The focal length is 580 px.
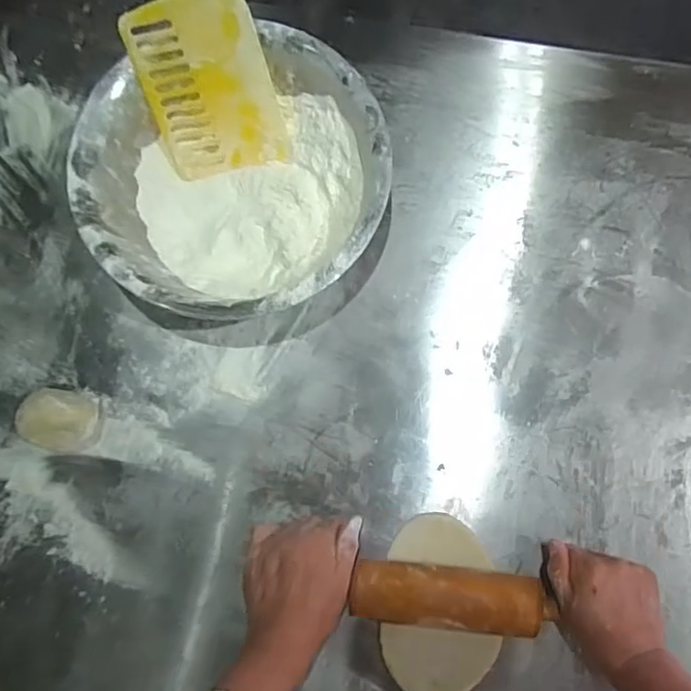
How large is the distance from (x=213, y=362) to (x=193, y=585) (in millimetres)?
216

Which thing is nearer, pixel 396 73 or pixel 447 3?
pixel 396 73

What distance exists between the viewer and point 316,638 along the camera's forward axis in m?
0.47

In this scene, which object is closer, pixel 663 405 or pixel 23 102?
pixel 663 405

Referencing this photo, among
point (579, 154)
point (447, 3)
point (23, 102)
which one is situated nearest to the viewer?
point (579, 154)

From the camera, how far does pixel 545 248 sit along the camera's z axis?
23.39 inches

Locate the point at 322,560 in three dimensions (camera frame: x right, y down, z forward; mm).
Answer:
(-16, 187, 496)

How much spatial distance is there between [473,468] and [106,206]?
1.400ft

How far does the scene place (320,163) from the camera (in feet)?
2.05

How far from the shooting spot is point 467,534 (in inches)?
20.31

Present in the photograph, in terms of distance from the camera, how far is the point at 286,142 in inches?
25.32

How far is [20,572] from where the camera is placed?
609 mm

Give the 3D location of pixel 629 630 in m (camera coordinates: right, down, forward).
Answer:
(0.235, 0.237, 0.427)

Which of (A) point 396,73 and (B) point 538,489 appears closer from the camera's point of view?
(B) point 538,489

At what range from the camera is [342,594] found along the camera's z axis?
49.0cm

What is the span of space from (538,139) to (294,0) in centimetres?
127.7

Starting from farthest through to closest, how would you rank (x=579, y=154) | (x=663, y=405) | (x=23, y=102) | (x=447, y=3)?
1. (x=447, y=3)
2. (x=23, y=102)
3. (x=579, y=154)
4. (x=663, y=405)

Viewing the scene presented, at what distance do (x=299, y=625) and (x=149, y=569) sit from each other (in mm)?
186

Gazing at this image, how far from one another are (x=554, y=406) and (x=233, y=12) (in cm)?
47.7

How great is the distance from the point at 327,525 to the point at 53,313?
0.36 m

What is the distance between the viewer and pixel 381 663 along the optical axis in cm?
52.4

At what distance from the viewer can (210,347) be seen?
0.62 meters

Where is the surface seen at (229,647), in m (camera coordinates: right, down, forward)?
(-0.102, 0.281, 0.541)
